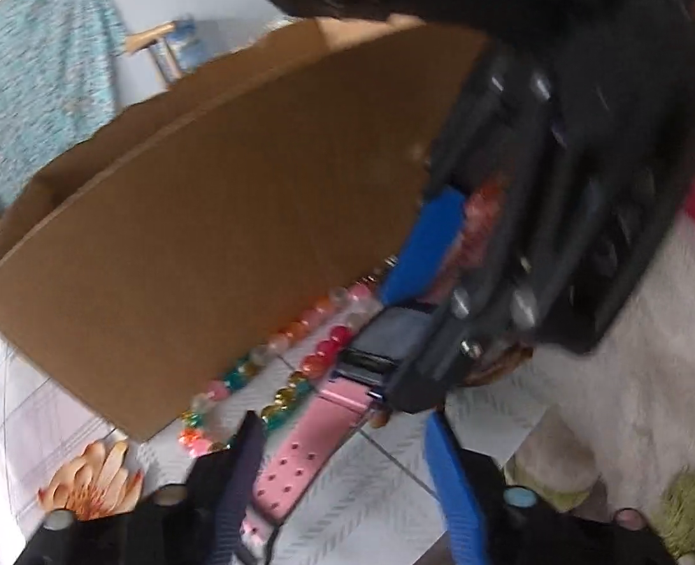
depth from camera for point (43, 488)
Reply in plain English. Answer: 0.150 meters.
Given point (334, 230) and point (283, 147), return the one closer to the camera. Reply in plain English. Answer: Point (283, 147) is nearer the lens.
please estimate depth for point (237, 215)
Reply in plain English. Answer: Roughly 0.142 meters.
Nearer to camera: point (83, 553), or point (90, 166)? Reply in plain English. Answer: Point (83, 553) is closer to the camera.
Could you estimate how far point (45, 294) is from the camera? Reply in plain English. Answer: That's 0.107 meters.
